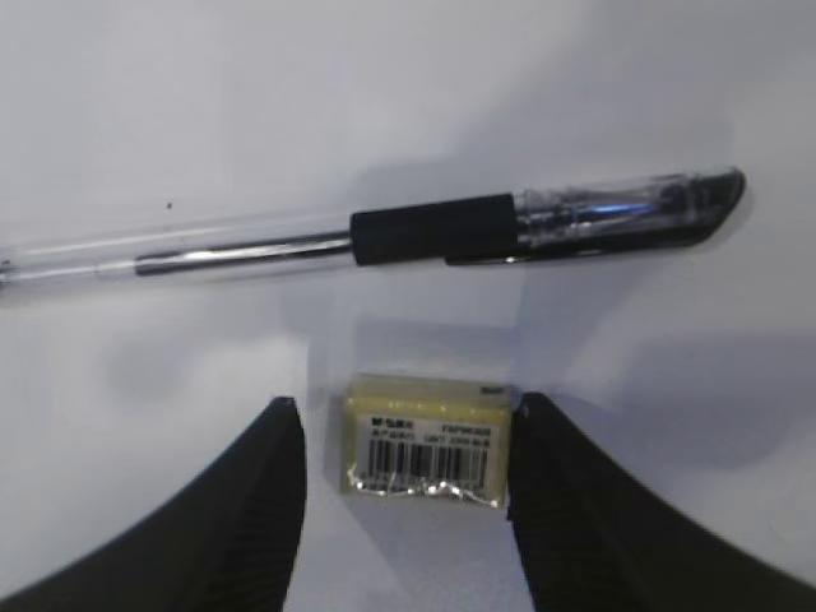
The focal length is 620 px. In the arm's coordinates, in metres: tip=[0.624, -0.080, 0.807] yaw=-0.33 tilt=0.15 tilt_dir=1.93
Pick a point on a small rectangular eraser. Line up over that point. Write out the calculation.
Small rectangular eraser: pixel (426, 440)
Going straight down, the gripper lands at: (403, 413)
Offset right in the picture: about 0.005 m
Offset up in the picture: about -0.002 m
Picture right, in the arm's axes = (cos(yaw), sin(yaw)) = (cos(-0.33), sin(-0.33)) = (0.946, -0.324)
Picture up, in the arm's axes = (-sin(yaw), cos(yaw)) = (0.324, 0.946)
Move = offset right * picture right + offset up * picture up = 0.005 * (0.946, -0.324) + (-0.002) * (0.324, 0.946) = (0.004, -0.004) m
Target = tip + move = (0.624, -0.080) + (0.004, -0.004) = (0.628, -0.084) m
Distance to move = sqrt(0.004^2 + (-0.004)^2) = 0.006 m
Lined up before moving (within 0.02 m)? 0.006 < 0.02, so yes
